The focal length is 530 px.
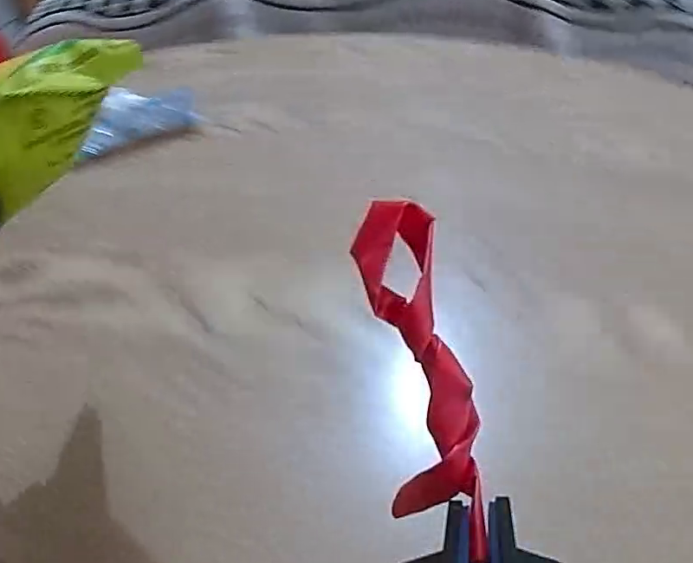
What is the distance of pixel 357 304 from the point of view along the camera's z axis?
257mm

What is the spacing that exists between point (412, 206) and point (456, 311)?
125 mm

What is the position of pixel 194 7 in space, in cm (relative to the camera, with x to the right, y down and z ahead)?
(-31.8, -53.4, 90.8)

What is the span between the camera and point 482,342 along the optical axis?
0.23m

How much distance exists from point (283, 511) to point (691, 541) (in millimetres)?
160

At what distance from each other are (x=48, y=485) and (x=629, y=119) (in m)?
0.48

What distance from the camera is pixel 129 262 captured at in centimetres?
30.2

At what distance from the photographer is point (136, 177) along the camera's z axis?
37.2 centimetres

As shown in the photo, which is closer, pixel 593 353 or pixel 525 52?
pixel 593 353

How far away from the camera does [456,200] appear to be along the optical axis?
313 mm

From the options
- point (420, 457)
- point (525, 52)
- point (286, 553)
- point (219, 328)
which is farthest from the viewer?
point (525, 52)

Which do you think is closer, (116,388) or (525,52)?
(116,388)

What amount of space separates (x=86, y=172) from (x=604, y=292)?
38.6cm

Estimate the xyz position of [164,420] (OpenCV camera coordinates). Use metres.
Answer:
(-0.083, 0.057, 0.222)

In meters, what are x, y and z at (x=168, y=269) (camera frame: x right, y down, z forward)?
(-0.101, -0.010, 0.292)

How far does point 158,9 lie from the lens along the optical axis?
92.1 centimetres

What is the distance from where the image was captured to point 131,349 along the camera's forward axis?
25.4 centimetres

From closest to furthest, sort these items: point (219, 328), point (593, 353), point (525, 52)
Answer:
1. point (593, 353)
2. point (219, 328)
3. point (525, 52)

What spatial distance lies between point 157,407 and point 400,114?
27.8 cm

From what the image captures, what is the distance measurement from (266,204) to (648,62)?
0.81m

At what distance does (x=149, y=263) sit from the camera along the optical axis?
298mm

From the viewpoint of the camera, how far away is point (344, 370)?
0.758ft

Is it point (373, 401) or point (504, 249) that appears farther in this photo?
point (504, 249)
